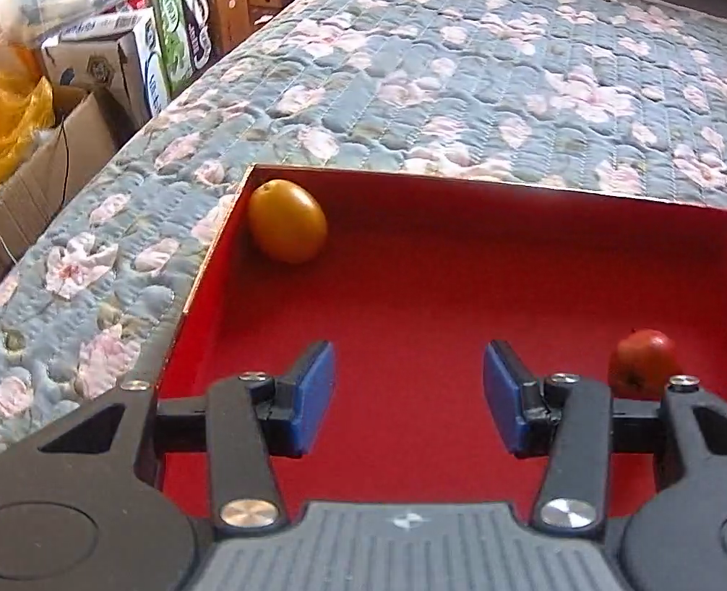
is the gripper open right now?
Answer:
yes, it's open
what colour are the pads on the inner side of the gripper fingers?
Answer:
The pads are blue.
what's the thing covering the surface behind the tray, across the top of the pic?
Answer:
a quilted floral bedspread
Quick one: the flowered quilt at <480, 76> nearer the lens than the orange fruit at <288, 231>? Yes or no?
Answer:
no
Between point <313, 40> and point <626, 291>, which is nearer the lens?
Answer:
point <626, 291>
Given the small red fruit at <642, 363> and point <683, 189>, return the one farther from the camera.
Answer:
point <683, 189>
